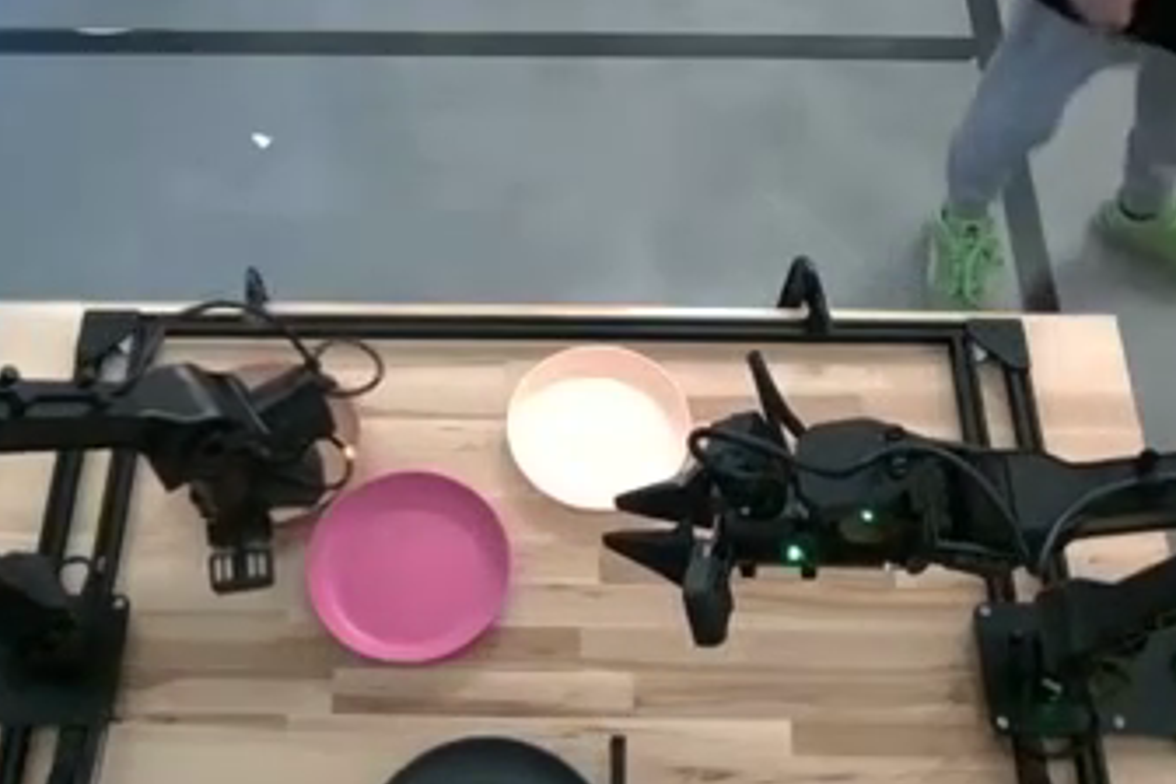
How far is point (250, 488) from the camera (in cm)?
97.1
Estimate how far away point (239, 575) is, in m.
0.99
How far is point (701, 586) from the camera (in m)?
0.69
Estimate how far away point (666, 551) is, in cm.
76.9
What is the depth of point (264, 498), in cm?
98.7
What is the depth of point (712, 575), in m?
0.70
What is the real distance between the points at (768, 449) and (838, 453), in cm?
7.4
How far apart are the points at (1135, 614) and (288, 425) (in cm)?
68.8
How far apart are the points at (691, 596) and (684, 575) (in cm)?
1.5
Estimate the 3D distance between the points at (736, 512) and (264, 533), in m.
0.50
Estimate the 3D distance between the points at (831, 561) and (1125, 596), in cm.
30.2
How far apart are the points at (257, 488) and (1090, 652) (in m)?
0.70
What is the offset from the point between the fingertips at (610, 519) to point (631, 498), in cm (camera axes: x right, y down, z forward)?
1.5, -1.5, 0.2
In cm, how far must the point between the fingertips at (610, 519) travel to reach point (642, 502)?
2.6
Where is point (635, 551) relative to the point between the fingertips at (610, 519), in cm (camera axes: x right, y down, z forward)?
1.5, 2.2, -2.4
